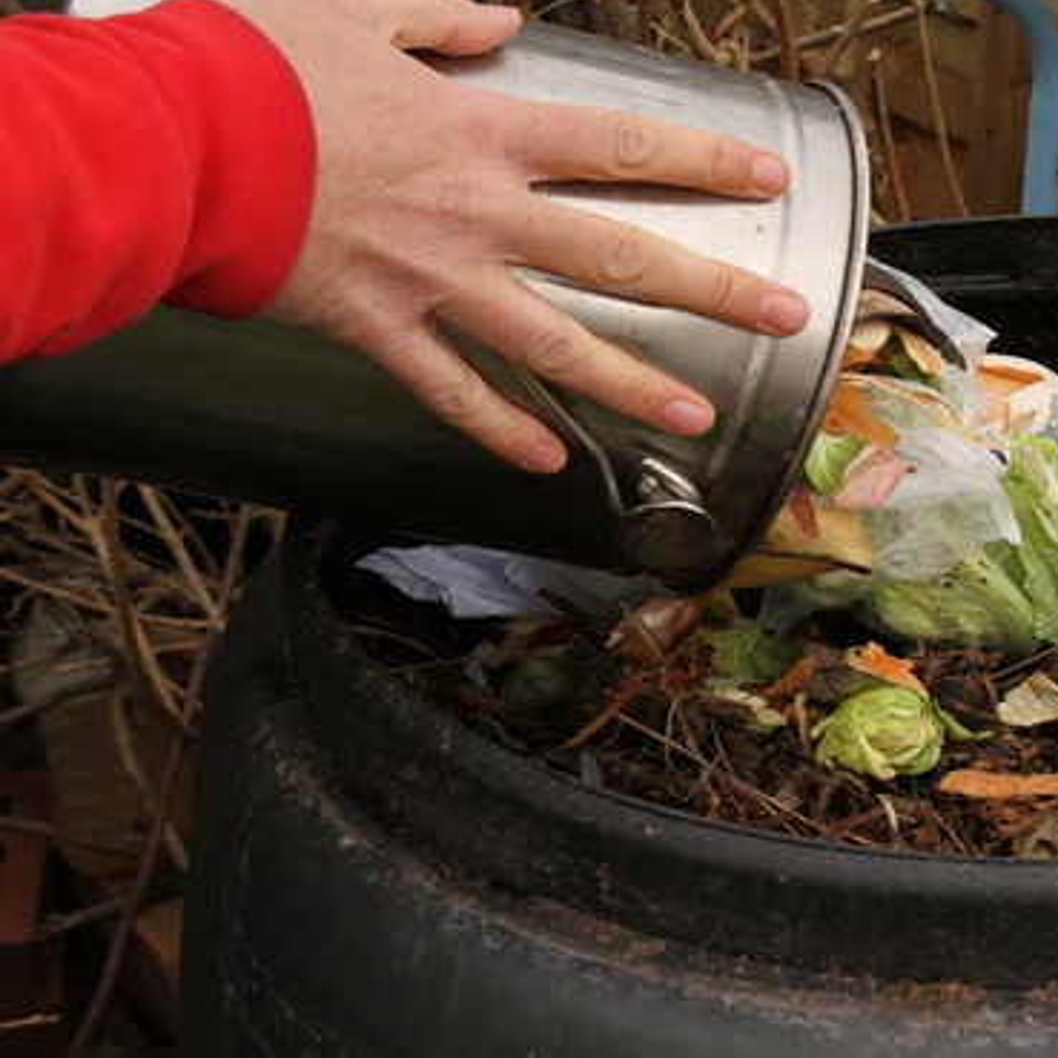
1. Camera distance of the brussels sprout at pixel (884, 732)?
1.102 meters
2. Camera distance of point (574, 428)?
0.983 meters
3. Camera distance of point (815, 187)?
1.001 meters
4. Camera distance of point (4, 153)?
0.848 meters
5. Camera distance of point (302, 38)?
0.913 meters
